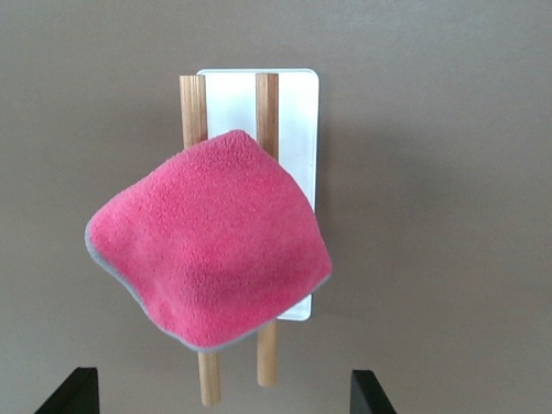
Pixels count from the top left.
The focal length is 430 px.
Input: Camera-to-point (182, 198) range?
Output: about 24.6 centimetres
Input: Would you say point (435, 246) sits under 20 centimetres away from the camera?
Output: no
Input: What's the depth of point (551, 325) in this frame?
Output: about 40.8 centimetres
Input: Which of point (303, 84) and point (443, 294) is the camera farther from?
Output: point (443, 294)
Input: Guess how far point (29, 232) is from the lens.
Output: about 44.2 centimetres
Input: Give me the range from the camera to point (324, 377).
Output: about 45.8 centimetres
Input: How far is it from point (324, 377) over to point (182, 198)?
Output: about 30.2 centimetres
